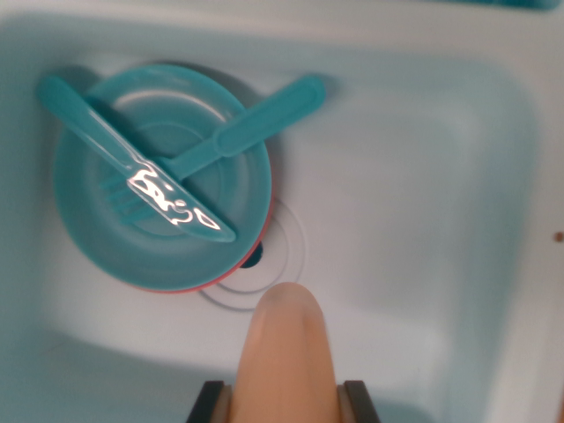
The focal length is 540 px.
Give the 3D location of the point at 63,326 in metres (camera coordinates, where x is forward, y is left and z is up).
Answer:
(0.261, 0.107, -0.052)

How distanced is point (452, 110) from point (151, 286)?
152 millimetres

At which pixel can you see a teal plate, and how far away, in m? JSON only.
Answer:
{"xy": [92, 233], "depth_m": 0.243}

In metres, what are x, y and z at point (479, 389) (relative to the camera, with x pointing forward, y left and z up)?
(0.204, -0.073, -0.065)

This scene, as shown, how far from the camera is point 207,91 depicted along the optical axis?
0.231m

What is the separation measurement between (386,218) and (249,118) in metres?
0.076

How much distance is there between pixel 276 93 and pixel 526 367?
139 mm

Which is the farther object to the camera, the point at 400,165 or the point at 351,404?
the point at 400,165

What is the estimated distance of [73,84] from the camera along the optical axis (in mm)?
238

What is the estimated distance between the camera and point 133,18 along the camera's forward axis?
0.603 feet

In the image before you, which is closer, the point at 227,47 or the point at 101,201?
the point at 227,47

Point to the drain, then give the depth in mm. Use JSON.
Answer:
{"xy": [254, 257], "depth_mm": 252}

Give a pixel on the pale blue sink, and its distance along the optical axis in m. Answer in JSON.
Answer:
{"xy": [423, 176], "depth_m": 0.240}

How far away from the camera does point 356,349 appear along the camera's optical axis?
252mm

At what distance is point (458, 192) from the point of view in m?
0.238

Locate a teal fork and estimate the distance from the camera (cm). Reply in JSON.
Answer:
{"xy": [256, 128], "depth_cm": 22.6}

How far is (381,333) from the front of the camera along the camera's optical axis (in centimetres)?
25.0

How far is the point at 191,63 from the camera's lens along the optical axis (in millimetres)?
236

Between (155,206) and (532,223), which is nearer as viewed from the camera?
(532,223)

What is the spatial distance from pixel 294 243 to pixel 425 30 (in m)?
0.112

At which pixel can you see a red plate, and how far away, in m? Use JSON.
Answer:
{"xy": [181, 286], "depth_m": 0.242}

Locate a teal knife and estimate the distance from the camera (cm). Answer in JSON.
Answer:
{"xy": [88, 119], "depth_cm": 23.2}

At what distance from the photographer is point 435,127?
236 mm
